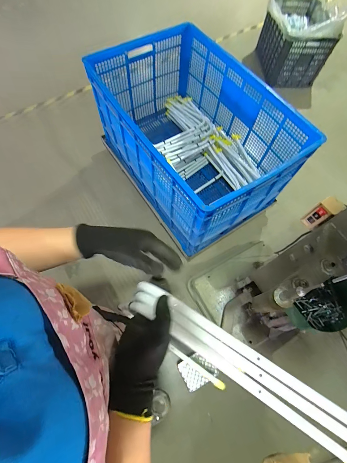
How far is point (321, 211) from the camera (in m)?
0.636
